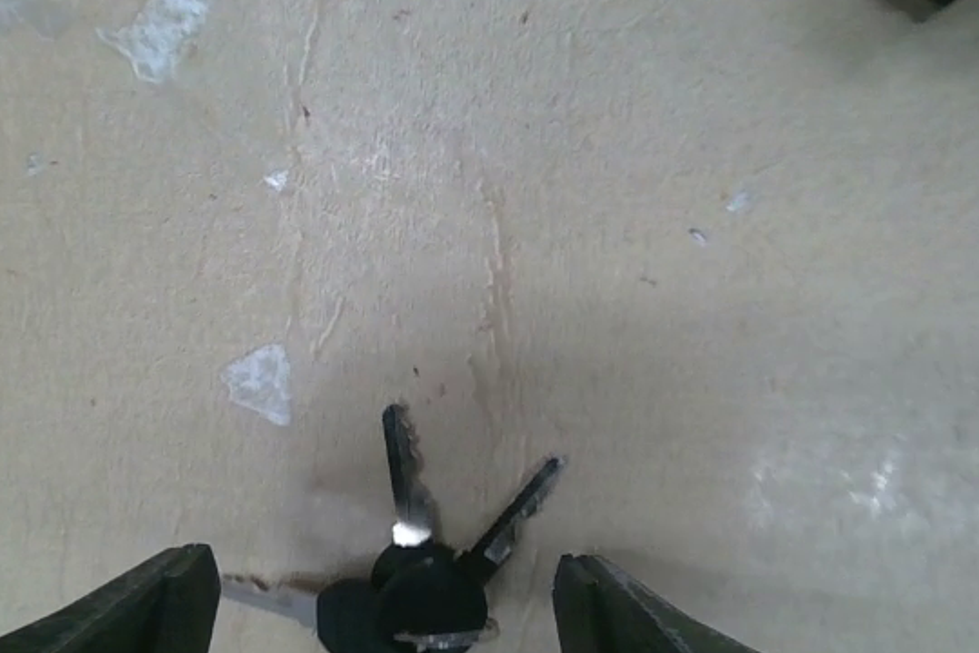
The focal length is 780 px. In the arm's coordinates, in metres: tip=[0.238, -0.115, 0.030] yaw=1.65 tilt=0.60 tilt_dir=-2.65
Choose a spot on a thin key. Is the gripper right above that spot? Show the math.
Thin key: at (416, 528)
Spot straight below the gripper: (411, 529)
Offset right in the picture ~ 0.001 m
Offset up in the picture ~ 0.000 m
Picture right, in the arm's axes = (cos(yaw), sin(yaw)) = (cos(1.65), sin(1.65)) = (-0.079, 0.997)
Picture up, in the arm's axes = (-sin(yaw), cos(yaw)) = (-0.997, -0.079)
Move = offset right * picture right + offset up * picture up = 0.001 * (-0.079, 0.997) + 0.000 * (-0.997, -0.079) = (0.000, 0.001) m
Goal = tip + move = (0.238, -0.115) + (0.000, 0.001) = (0.238, -0.114) m
Distance to move = sqrt(0.000**2 + 0.001**2) = 0.001 m
Lined up (within 0.02 m)? 0.001 < 0.02, so yes
